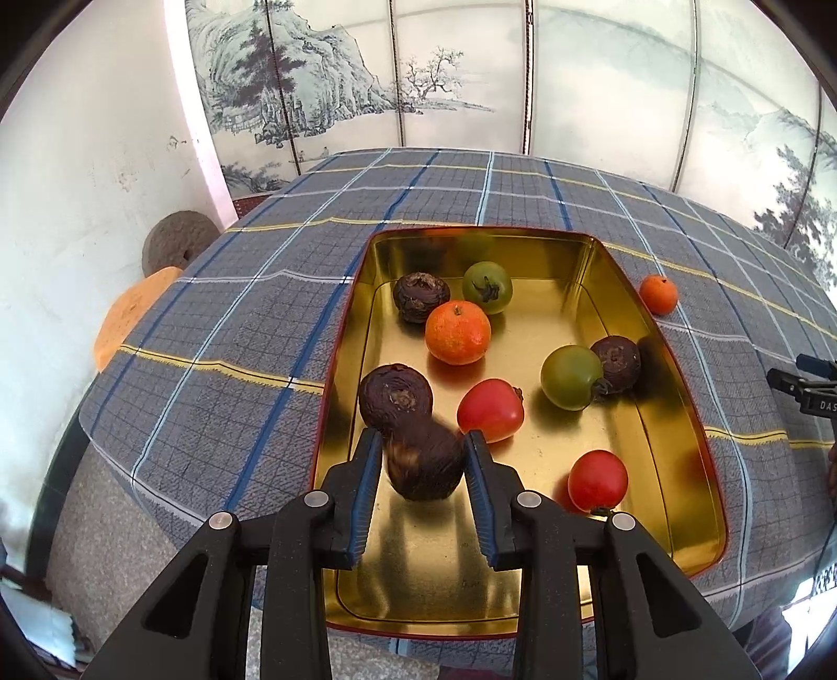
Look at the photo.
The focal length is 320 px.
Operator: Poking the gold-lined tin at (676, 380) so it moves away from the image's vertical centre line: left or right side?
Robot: left
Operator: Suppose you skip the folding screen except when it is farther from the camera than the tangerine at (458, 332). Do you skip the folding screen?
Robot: no
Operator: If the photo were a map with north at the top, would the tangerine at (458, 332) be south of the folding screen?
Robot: yes
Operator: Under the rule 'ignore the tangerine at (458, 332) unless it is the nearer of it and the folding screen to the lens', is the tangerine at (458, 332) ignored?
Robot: no
